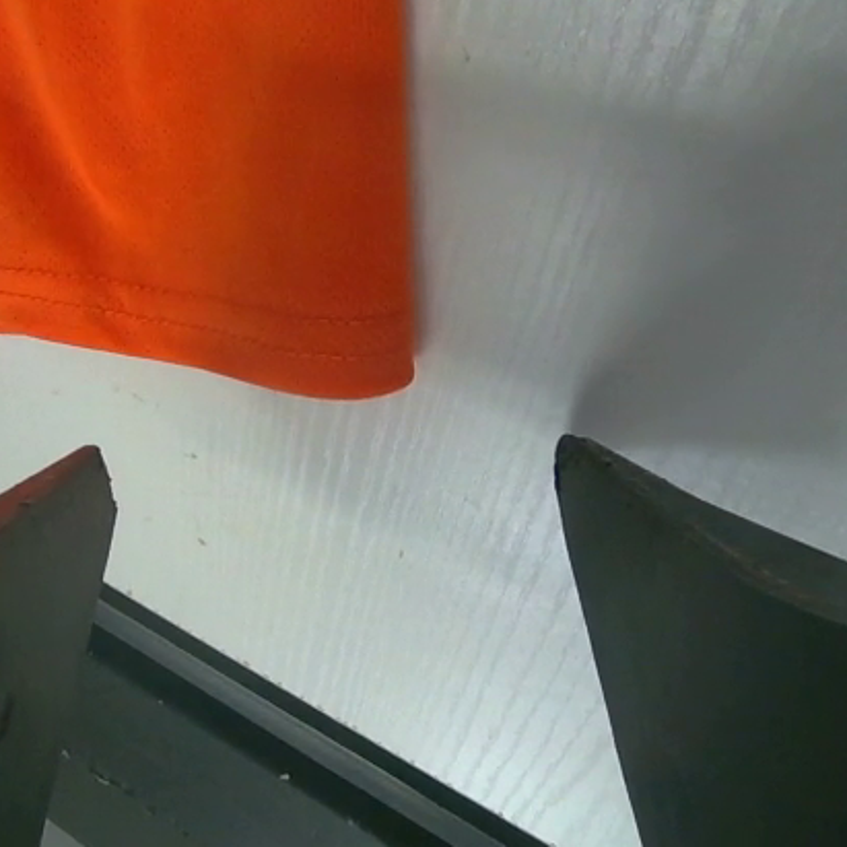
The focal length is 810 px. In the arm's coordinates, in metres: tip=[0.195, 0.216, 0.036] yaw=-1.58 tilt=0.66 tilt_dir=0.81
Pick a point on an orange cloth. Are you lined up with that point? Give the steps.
Orange cloth: at (134, 85)
Where the gripper would land if lowered straight down: (401, 394)
Gap right in the image ≈ -0.056 m
Gap up in the image ≈ 0.060 m
Image right, in the arm's axes = (cos(yaw), sin(yaw)) = (cos(-1.58), sin(-1.58)) = (-0.009, -1.000)
Image up, in the arm's axes = (-sin(yaw), cos(yaw)) = (1.000, -0.009)
Move = gap right × image right + gap up × image up = -0.056 × (-0.009, -1.000) + 0.060 × (1.000, -0.009) = (0.061, 0.055) m
New position = tip + move = (0.195, 0.216) + (0.061, 0.055) = (0.256, 0.271) m
Length of the move = √(0.061² + 0.055²) = 0.082 m
Lined up (within 0.02 m)? 0.082 ≥ 0.02, so no
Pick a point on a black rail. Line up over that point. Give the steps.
Black rail: at (258, 724)
Where the gripper would land if lowered straight down: (401, 394)
Gap right in the image ≈ -0.050 m
Gap up in the image ≈ -0.134 m
Image right, in the arm's axes = (cos(yaw), sin(yaw)) = (cos(-1.58), sin(-1.58)) = (-0.009, -1.000)
Image up, in the arm's axes = (-sin(yaw), cos(yaw)) = (1.000, -0.009)
Move = gap right × image right + gap up × image up = -0.050 × (-0.009, -1.000) + (-0.134) × (1.000, -0.009) = (-0.134, 0.051) m
New position = tip + move = (0.195, 0.216) + (-0.134, 0.051) = (0.061, 0.267) m
Length of the move = √((-0.134)² + 0.051²) = 0.143 m
Lined up before the move (within 0.02 m)? 0.143 ≥ 0.02, so no
